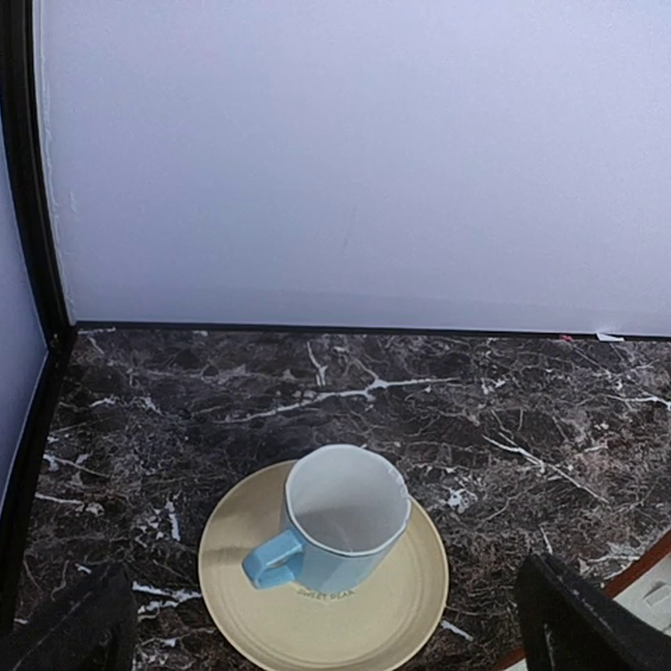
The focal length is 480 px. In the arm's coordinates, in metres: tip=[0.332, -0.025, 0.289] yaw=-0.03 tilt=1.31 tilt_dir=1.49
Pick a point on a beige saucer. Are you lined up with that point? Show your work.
Beige saucer: pixel (287, 628)
Where the gripper would land if it went straight down: below the image
Offset right in the image ~ 0.018 m
Offset up in the image ~ 0.069 m
Image right, in the arm's axes = (cos(yaw), sin(yaw)) = (cos(-0.03), sin(-0.03)) = (1.000, -0.030)
Image up, in the arm's axes = (-sin(yaw), cos(yaw)) = (0.030, 1.000)
Move = offset right * image right + offset up * image up = 0.018 * (1.000, -0.030) + 0.069 * (0.030, 1.000) = (0.020, 0.068) m
Target = tip + move = (0.332, -0.025) + (0.020, 0.068) = (0.352, 0.043) m
Length of the move = sqrt(0.020**2 + 0.068**2) = 0.071 m
Lined up (within 0.02 m)? 0.071 >= 0.02, so no
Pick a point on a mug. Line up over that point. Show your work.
Mug: pixel (345, 503)
Where the gripper would land if it went straight down: below the image
Offset right in the image ~ 0.053 m
Offset up in the image ~ 0.150 m
Image right, in the arm's axes = (cos(yaw), sin(yaw)) = (cos(-0.03), sin(-0.03)) = (1.000, -0.030)
Image up, in the arm's axes = (-sin(yaw), cos(yaw)) = (0.030, 1.000)
Move = offset right * image right + offset up * image up = 0.053 * (1.000, -0.030) + 0.150 * (0.030, 1.000) = (0.057, 0.148) m
Target = tip + move = (0.332, -0.025) + (0.057, 0.148) = (0.389, 0.123) m
Length of the move = sqrt(0.057**2 + 0.148**2) = 0.159 m
Lined up before moving (within 0.02 m)? 0.159 >= 0.02, so no
